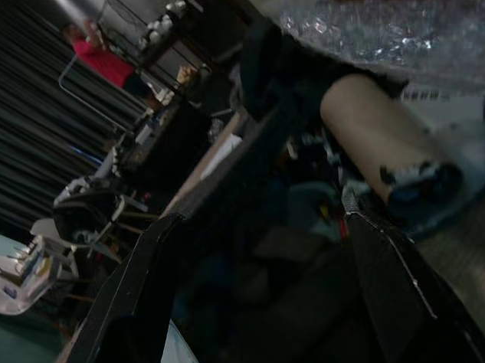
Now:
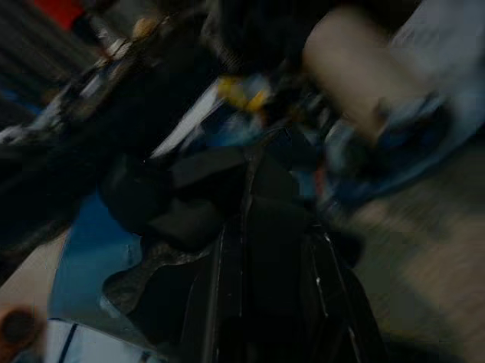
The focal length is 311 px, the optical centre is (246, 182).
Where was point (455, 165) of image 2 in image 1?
[473, 215]
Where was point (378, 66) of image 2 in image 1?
[382, 131]
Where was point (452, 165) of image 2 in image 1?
[470, 215]
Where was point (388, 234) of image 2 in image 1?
hidden
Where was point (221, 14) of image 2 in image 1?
[244, 88]
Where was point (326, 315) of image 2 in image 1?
on the gripper
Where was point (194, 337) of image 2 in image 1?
on the gripper
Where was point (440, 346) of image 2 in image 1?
out of view
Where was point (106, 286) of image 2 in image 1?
on the gripper
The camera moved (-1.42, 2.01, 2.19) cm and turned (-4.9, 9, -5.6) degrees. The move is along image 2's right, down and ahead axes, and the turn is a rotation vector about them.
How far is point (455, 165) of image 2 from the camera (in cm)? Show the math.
Match in image 1: (473, 215)
Lens distortion: small
Corrected for the turn = (473, 215) rotated by (4.9, -9, 5.6) degrees = (402, 204)
Parallax in x = 402 - 455 = -53 px
Pixels from centre = 402 - 246 = 156 px
Depth = (focal length · move right - pixels from centre · move ahead) / parallax = (311 · (-1.42) - 156 · 2.19) / (-53) = (-441.62 - 341.64) / (-53) = -783.26 / (-53) = 14.8 cm
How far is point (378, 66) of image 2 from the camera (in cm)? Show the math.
Match in image 1: (382, 131)
Lens distortion: small
Corrected for the turn = (382, 131) rotated by (4.9, -9, 5.6) degrees = (334, 118)
Parallax in y = 118 - 66 = 52 px
Pixels from centre = 118 - 182 = -64 px
Depth = (focal length · move down - pixels from centre · move ahead) / parallax = (311 · 2.01 - (-64) · 2.19) / 52 = (625.11 - (-140.16)) / 52 = 765.27 / 52 = 14.7 cm
